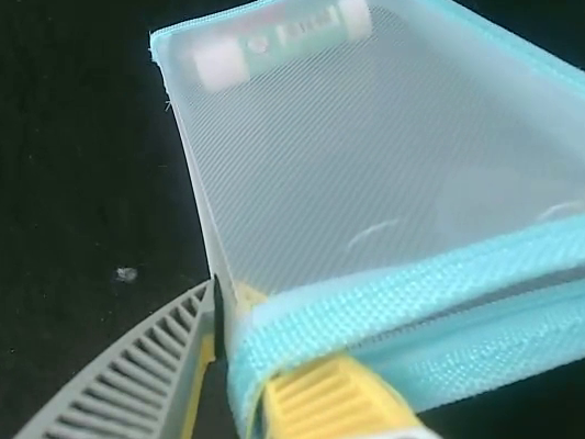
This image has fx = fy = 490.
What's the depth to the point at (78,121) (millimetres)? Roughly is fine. 324
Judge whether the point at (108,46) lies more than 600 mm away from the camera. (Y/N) N.
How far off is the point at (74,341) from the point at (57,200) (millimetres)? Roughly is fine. 91
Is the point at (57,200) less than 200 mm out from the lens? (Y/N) N.
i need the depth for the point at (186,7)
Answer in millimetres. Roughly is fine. 322
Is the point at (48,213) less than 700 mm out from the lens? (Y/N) Y.
